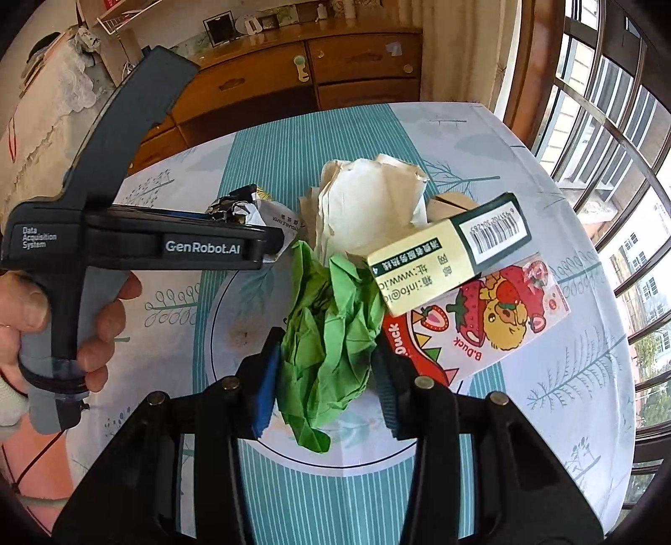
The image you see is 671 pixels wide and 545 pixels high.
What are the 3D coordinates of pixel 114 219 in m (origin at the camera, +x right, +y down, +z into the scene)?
(-0.070, -0.014, 0.062)

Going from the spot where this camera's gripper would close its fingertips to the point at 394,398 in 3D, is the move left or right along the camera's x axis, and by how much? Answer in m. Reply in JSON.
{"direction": "right", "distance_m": 0.020}

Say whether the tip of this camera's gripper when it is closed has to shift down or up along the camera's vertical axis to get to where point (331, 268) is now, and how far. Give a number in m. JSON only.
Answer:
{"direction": "up", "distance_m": 0.035}

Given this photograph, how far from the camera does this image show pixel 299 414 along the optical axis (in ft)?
0.30

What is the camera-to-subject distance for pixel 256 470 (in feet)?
0.42

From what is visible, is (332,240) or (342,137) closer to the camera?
(332,240)

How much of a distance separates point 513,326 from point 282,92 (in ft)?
2.67

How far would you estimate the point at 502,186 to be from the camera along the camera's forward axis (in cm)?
21.8

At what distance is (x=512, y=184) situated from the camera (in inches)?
8.55

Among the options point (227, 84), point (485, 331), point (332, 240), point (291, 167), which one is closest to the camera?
point (485, 331)

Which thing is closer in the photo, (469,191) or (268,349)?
(268,349)

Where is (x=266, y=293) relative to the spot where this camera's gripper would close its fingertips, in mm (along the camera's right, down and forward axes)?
(-49, -13, 66)

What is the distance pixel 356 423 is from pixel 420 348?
0.07 m

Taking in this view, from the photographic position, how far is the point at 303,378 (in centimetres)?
9.5

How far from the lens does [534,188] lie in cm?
21.2

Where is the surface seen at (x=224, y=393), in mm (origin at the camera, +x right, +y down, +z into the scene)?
(-33, 41, 70)

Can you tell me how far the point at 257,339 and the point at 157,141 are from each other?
3.046 ft

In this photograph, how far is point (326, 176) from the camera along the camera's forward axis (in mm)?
156

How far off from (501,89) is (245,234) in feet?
1.84

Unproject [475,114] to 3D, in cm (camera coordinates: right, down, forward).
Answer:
(22.2, -22.4, 29.4)

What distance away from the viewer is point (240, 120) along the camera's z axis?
72.2cm

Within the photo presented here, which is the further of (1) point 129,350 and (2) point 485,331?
(1) point 129,350

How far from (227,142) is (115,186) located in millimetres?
299

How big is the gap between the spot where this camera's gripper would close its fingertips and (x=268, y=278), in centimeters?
9.0

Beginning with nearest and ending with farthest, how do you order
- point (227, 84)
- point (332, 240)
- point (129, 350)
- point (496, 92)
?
point (332, 240)
point (129, 350)
point (496, 92)
point (227, 84)

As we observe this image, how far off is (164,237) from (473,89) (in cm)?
61.2

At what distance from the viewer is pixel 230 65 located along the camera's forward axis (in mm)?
547
